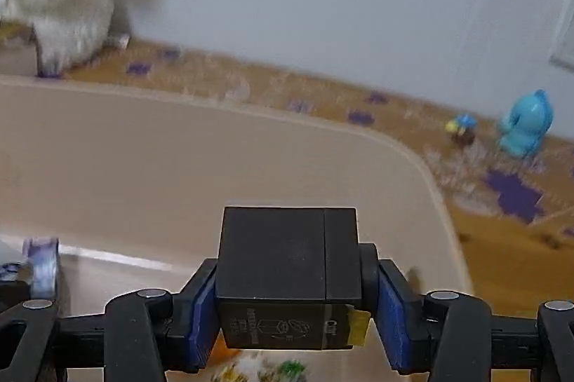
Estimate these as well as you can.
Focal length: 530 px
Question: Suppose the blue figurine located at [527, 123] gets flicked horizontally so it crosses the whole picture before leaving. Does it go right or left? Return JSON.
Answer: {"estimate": "left"}

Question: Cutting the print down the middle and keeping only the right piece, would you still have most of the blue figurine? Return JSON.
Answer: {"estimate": "yes"}

